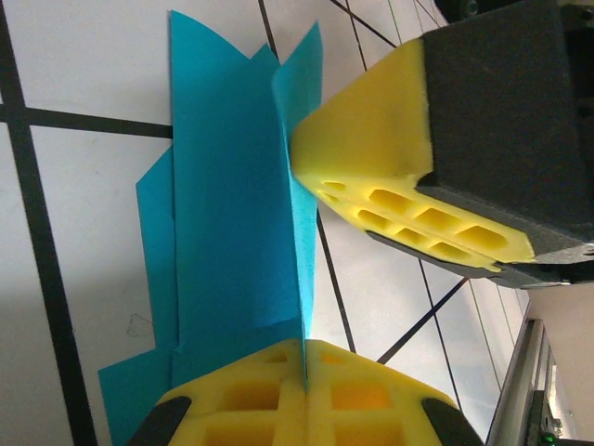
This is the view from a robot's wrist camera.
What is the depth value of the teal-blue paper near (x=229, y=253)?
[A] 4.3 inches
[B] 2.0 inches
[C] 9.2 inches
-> A
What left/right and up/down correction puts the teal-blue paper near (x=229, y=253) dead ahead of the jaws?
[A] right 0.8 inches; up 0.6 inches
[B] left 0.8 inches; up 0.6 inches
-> B
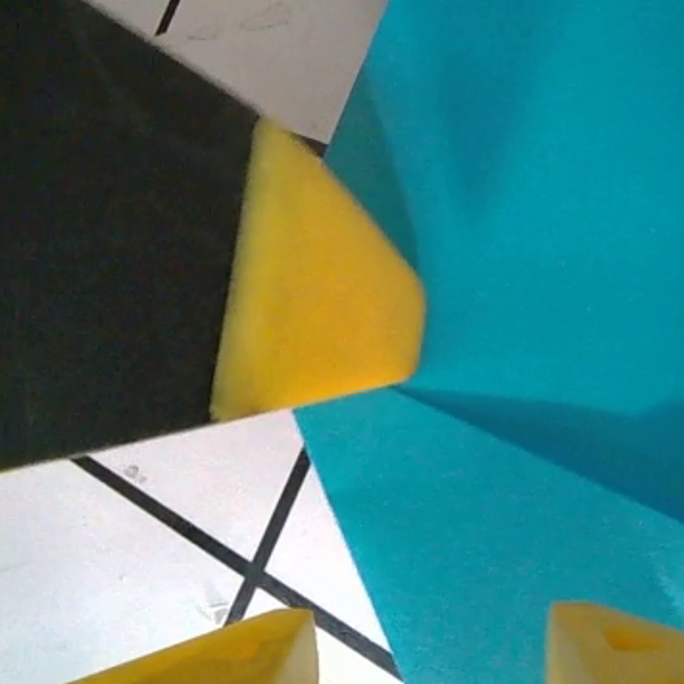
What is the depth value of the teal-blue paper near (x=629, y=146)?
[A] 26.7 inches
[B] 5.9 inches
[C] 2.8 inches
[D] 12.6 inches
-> B
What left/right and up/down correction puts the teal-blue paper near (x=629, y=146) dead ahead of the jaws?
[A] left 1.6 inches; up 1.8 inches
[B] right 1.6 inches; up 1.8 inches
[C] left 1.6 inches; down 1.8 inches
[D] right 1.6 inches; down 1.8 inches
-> B
